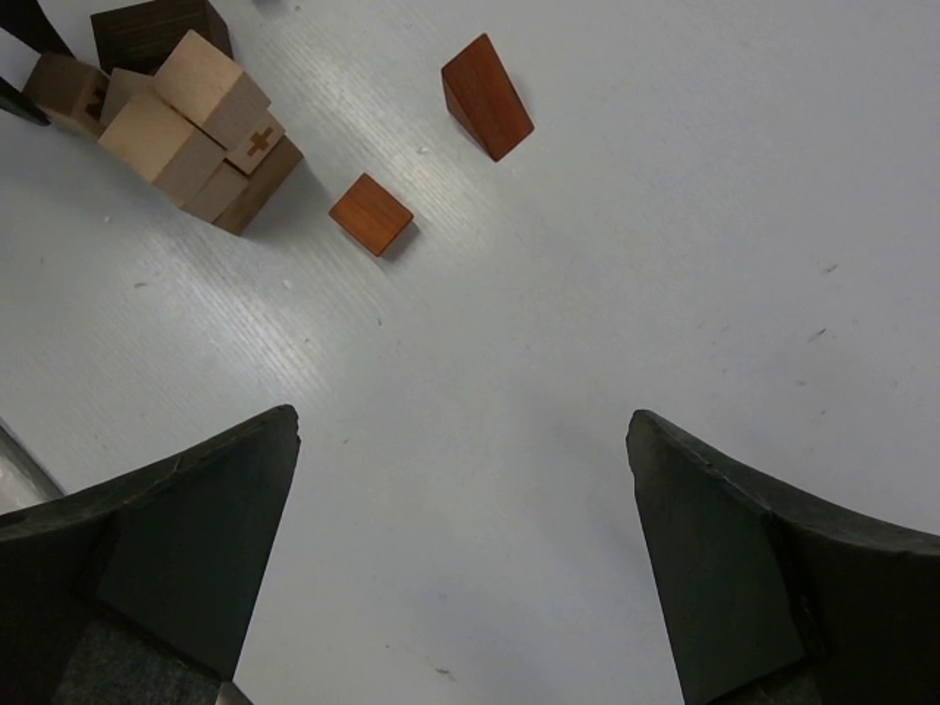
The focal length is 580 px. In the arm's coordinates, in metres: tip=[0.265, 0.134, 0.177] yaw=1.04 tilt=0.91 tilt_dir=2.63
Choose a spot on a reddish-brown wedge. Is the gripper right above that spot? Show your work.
Reddish-brown wedge: pixel (485, 96)
Where the gripper would land: (482, 394)
Error right in the image ~ 0.002 m
Error up in the image ~ 0.154 m
Image right, in the arm's axes = (cos(yaw), sin(yaw)) = (cos(1.04), sin(1.04)) = (0.506, 0.862)
Image up, in the arm's axes = (-sin(yaw), cos(yaw)) = (-0.862, 0.506)
Move = error right * image right + error up * image up = 0.002 * (0.506, 0.862) + 0.154 * (-0.862, 0.506) = (-0.132, 0.080) m
New position = tip + move = (0.265, 0.134) + (-0.132, 0.080) = (0.133, 0.214) m
Length of the move = sqrt((-0.132)**2 + 0.080**2) = 0.154 m
Lined up (within 0.02 m)? 0.154 >= 0.02, so no
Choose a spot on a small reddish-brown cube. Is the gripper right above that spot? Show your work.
Small reddish-brown cube: pixel (370, 215)
Where the gripper would land: (482, 394)
Error right in the image ~ -0.058 m
Error up in the image ~ 0.095 m
Image right, in the arm's axes = (cos(yaw), sin(yaw)) = (cos(1.04), sin(1.04)) = (0.506, 0.862)
Image up, in the arm's axes = (-sin(yaw), cos(yaw)) = (-0.862, 0.506)
Move = error right * image right + error up * image up = -0.058 * (0.506, 0.862) + 0.095 * (-0.862, 0.506) = (-0.111, -0.002) m
New position = tip + move = (0.265, 0.134) + (-0.111, -0.002) = (0.154, 0.132) m
Length of the move = sqrt((-0.111)**2 + (-0.002)**2) = 0.111 m
Lined up (within 0.02 m)? 0.111 >= 0.02, so no
